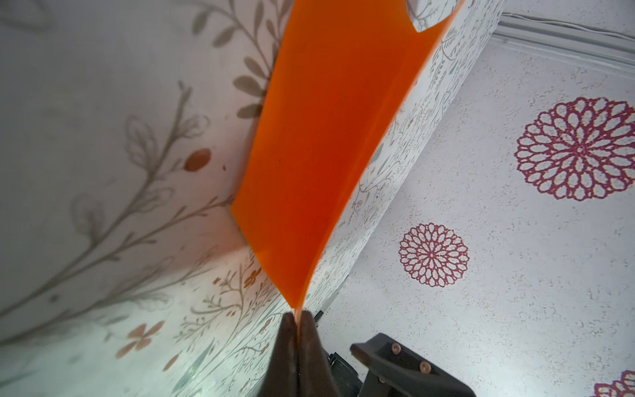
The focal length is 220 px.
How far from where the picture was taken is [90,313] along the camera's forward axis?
5.8 centimetres

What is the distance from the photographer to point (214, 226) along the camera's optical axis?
0.262 ft

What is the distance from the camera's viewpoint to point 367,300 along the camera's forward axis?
28.84 inches

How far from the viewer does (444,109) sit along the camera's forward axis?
0.51 m

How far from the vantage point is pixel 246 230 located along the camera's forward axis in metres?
0.08

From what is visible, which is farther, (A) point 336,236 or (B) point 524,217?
(B) point 524,217

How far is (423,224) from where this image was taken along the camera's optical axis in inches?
25.55

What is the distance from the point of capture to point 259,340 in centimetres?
22.1

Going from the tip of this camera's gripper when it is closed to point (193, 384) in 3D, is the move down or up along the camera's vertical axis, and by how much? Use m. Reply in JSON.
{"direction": "down", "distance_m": 0.060}

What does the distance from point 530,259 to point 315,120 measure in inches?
29.44

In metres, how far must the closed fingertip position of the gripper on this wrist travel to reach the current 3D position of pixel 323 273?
0.23

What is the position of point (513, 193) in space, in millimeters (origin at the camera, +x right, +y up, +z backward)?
(532, 8, -546)

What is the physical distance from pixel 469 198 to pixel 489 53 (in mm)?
342

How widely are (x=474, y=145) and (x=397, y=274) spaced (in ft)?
1.32

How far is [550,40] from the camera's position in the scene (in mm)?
483

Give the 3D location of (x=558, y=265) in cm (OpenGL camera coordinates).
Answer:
(60.3, -14.8, -51.4)

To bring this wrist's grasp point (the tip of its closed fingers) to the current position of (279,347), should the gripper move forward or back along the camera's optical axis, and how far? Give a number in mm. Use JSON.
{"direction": "back", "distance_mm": 22}

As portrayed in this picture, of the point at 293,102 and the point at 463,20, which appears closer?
the point at 293,102

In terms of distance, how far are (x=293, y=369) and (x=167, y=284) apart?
1.90 inches

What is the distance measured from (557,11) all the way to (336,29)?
2.375 ft

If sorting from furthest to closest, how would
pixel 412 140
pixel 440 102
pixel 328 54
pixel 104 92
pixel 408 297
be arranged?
pixel 408 297, pixel 440 102, pixel 412 140, pixel 328 54, pixel 104 92

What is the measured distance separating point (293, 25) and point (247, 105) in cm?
2.4

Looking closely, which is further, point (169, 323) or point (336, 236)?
point (336, 236)

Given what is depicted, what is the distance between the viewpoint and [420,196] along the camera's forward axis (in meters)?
0.65

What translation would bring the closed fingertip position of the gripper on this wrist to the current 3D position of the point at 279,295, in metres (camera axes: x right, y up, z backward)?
(-0.016, -0.030, -0.100)

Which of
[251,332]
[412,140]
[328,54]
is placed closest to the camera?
[328,54]

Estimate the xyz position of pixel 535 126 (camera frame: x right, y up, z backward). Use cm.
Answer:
(56.0, 15.4, -52.2)
